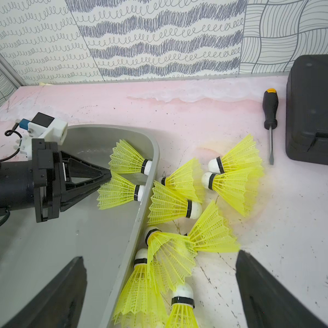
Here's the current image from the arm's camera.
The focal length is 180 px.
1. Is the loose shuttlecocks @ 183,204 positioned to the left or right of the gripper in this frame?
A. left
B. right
B
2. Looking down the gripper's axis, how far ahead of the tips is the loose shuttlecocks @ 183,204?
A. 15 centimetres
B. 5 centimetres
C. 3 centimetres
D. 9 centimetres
A
